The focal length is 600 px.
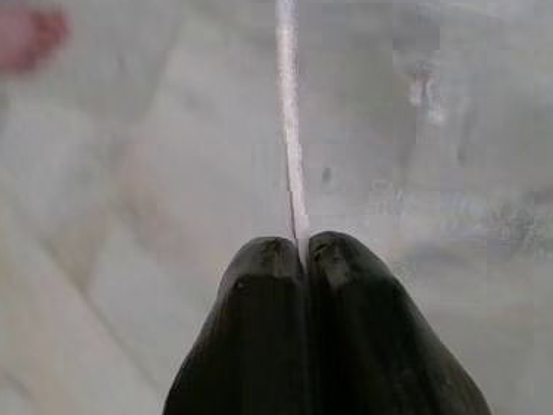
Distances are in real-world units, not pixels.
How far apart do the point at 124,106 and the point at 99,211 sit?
0.460 ft

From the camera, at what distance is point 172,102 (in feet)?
2.440

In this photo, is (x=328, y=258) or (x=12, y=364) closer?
(x=328, y=258)

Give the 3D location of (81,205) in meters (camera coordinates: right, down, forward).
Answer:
(-0.240, -0.004, 0.715)

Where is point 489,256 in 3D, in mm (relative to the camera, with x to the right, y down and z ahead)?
(232, 54, 661)

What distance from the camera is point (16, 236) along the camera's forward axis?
2.338 ft

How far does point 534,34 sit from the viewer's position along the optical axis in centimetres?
72.7

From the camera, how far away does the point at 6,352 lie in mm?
673

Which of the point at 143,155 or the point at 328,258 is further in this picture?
the point at 143,155

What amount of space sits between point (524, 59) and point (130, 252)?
0.522 metres

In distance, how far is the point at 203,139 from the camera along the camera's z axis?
72.5cm

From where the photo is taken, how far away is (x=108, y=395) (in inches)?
25.74

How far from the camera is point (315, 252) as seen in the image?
88 millimetres

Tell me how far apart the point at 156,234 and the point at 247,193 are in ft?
0.388

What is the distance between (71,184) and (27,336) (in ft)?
0.618

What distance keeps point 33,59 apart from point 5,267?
28.0cm

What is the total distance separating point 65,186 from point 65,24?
0.235m

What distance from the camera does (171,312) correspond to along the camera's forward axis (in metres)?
0.673

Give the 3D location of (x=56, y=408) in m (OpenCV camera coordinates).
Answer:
(-0.249, 0.226, 0.654)

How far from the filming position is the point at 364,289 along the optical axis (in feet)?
0.238
